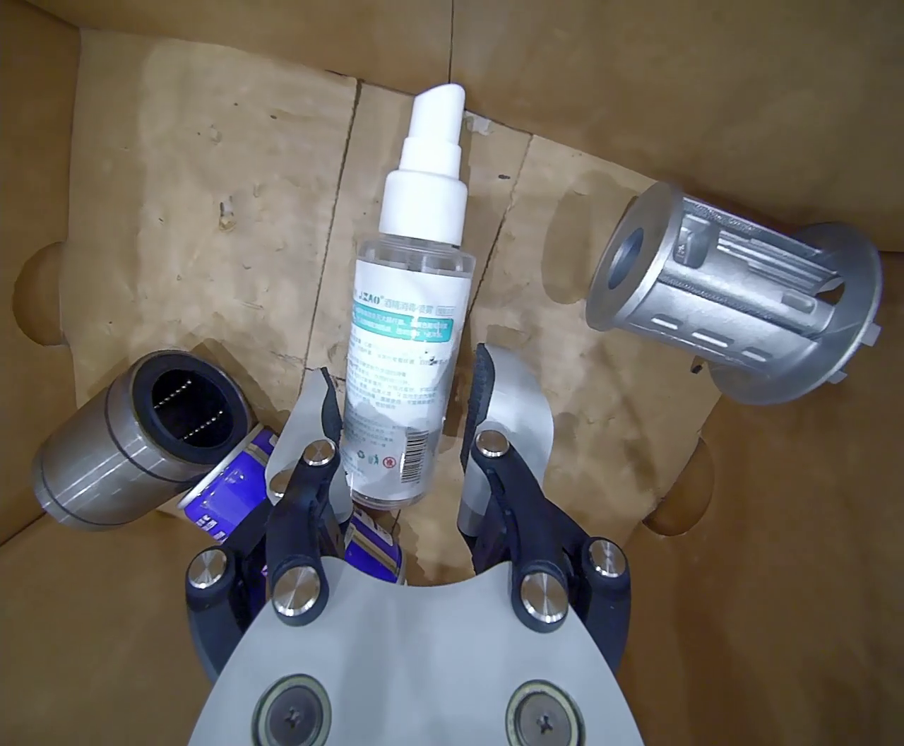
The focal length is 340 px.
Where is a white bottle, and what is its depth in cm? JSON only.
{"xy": [412, 275], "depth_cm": 9.9}
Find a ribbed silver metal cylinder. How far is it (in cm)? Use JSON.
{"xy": [195, 405], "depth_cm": 14.0}
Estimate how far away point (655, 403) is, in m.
0.139
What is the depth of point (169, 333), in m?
0.151
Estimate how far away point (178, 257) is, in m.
0.138
